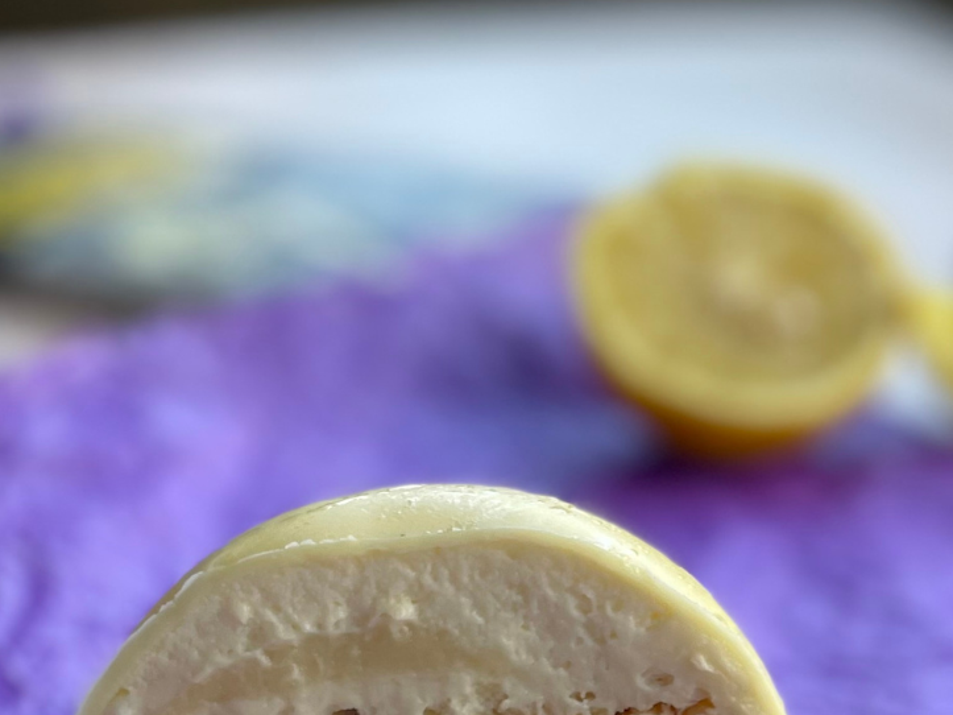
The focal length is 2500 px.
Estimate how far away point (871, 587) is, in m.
0.360
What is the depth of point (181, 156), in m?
0.506
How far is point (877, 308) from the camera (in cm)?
39.4
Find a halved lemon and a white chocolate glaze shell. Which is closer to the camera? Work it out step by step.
Halved lemon: at (736, 304), depth ~ 38.5 cm
White chocolate glaze shell: at (434, 707), depth ~ 26.9 cm
Comparison: 26.9 < 38.5
Closer to the camera: white chocolate glaze shell
